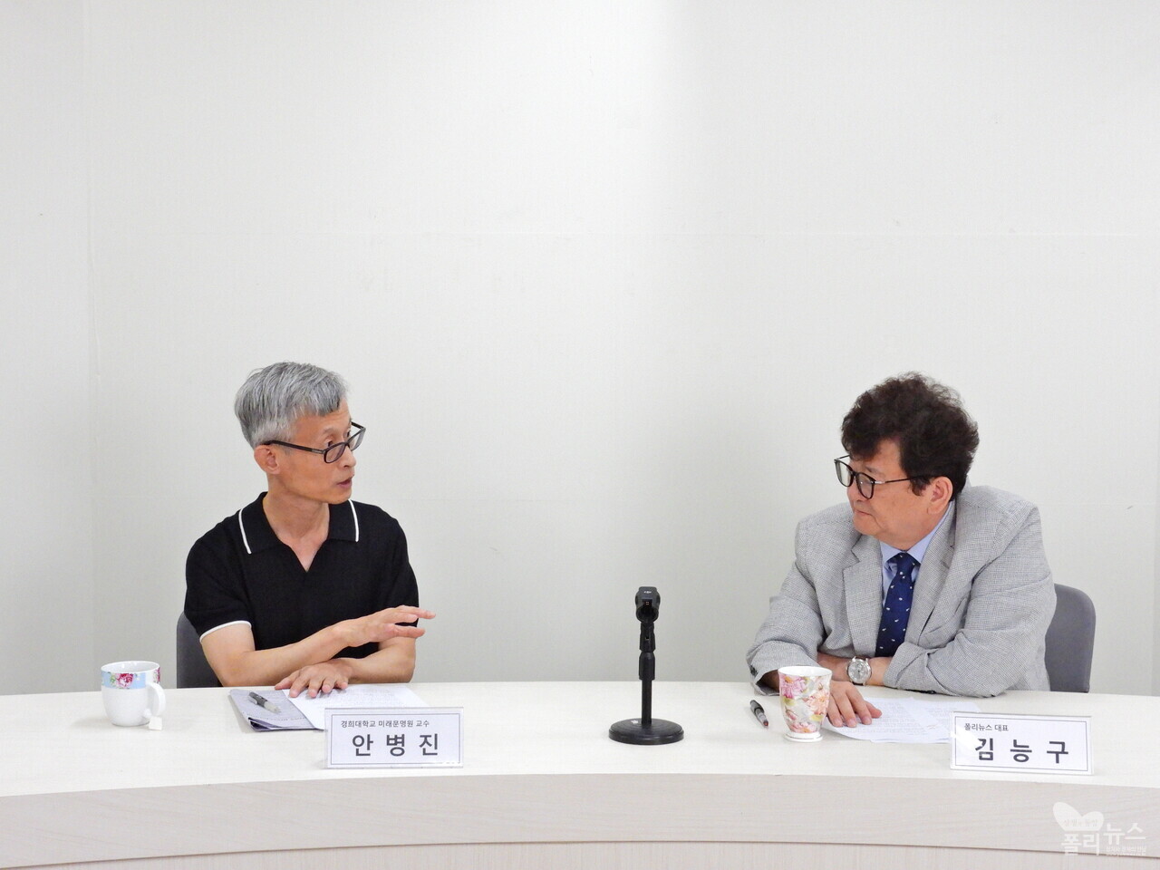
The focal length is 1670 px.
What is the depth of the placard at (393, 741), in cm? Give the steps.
Edges: (325, 739), (462, 737)
Physical size across the line of sight ≈ 19.8 cm
Apparent size = √((462 − 325)² + (739 − 737)²) = 137 px
Distance from the camera = focal length × physical size / apparent size = 1670 × 19.8 / 137 = 241.4 cm
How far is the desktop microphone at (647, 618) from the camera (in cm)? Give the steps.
Edges: (646, 586), (646, 744)
Physical size across the line of sight ≈ 24.5 cm
Apparent size = 744 − 586 = 158 px
Distance from the camera = focal length × physical size / apparent size = 1670 × 24.5 / 158 = 259.0 cm
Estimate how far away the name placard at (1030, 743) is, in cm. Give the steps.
Edges: (950, 741), (1091, 747)
Physical size across the line of sight ≈ 20.1 cm
Apparent size = √((1091 − 950)² + (747 − 741)²) = 141 px
Distance from the camera = focal length × physical size / apparent size = 1670 × 20.1 / 141 = 238.1 cm
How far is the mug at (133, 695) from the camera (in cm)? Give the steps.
Edges: (133, 661), (133, 726)
Physical size across the line of sight ≈ 10.4 cm
Apparent size = 726 − 661 = 65 px
Distance from the camera = focal length × physical size / apparent size = 1670 × 10.4 / 65 = 267.2 cm
